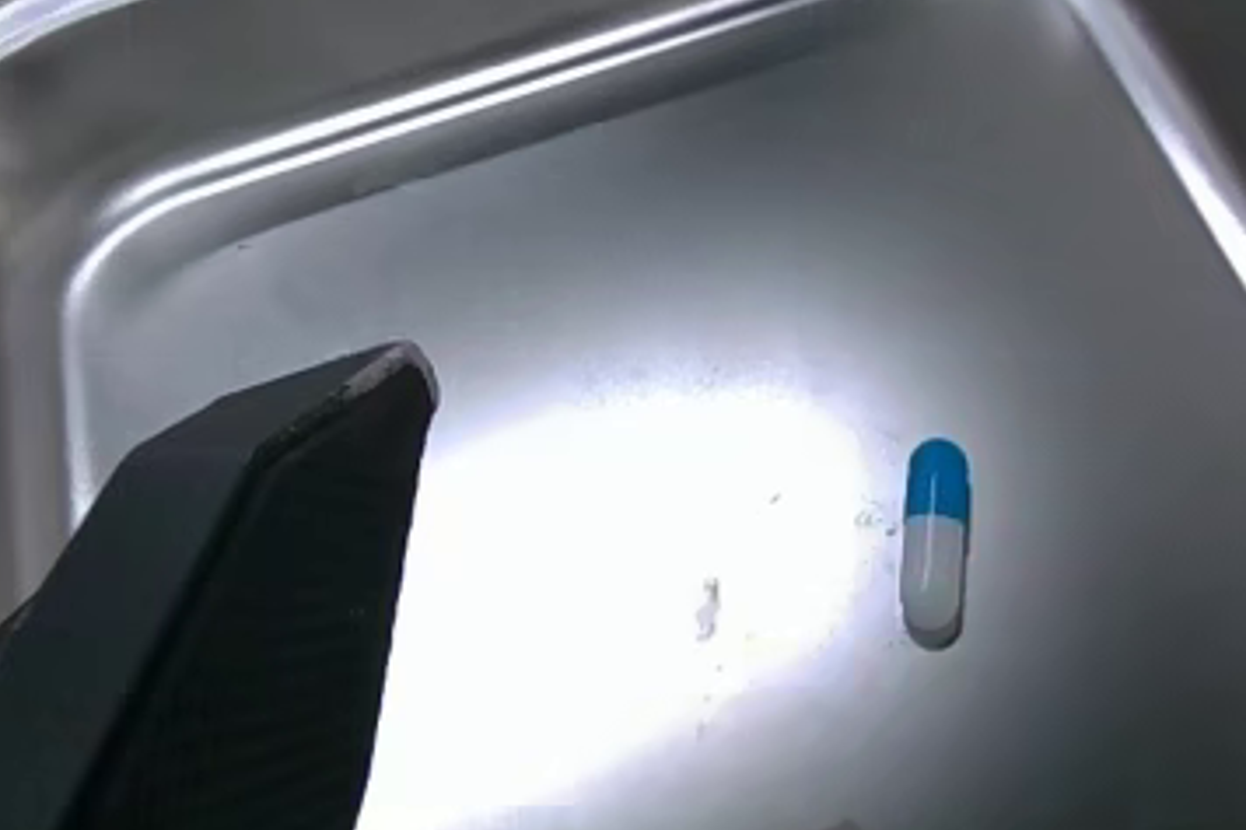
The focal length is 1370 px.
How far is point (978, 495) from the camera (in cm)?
17.7
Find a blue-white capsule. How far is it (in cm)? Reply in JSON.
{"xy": [932, 562], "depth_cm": 17.1}
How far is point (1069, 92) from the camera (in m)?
0.21
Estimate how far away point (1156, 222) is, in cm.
19.8
